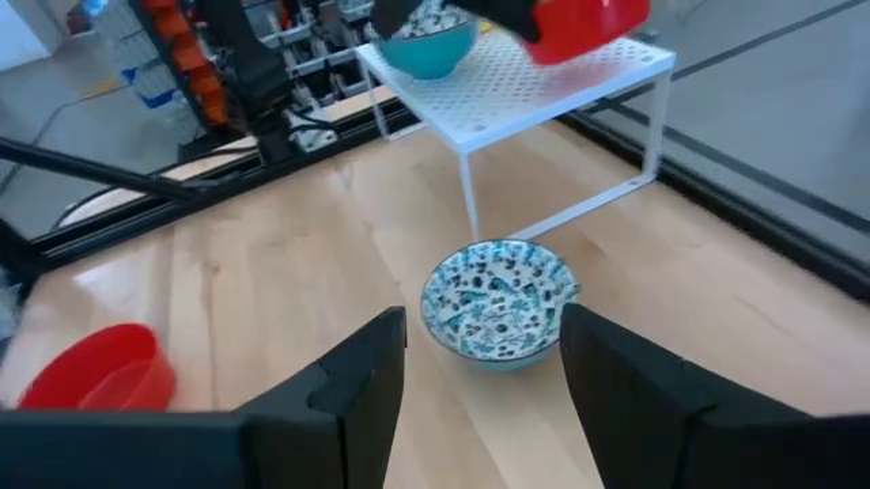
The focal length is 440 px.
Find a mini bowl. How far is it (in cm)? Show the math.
Position in the image: (499, 290)
Endpoints: (466, 357), (530, 242)
Size in the image = √((530 - 466)² + (357 - 242)²) = 132 px
Actual size ≈ 10.6 cm
Distance = focal length × actual size / size in the image = 440 × 10.6 / 132 = 35.3 cm
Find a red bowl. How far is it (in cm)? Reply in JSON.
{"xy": [110, 374], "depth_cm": 42.1}
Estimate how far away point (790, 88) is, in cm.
208.8
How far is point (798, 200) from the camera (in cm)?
157.1
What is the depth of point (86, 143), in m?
3.031
